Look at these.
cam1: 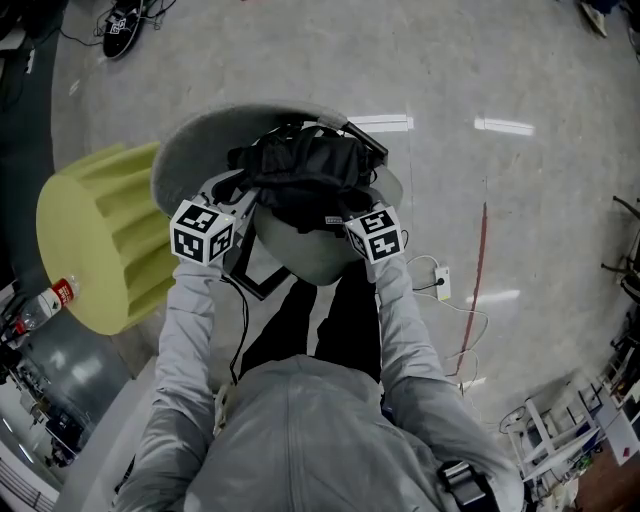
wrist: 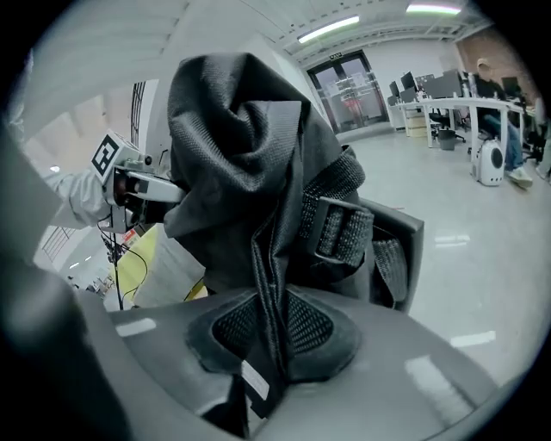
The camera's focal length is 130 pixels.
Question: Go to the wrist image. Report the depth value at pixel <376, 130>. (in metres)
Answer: Pixel <376, 130> sits about 2.82 m away.

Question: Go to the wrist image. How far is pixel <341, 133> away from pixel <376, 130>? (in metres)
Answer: Close to 1.10 m.

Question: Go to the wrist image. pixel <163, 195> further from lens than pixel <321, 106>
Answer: no

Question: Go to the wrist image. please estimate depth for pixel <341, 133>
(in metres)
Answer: It's 3.44 m away.

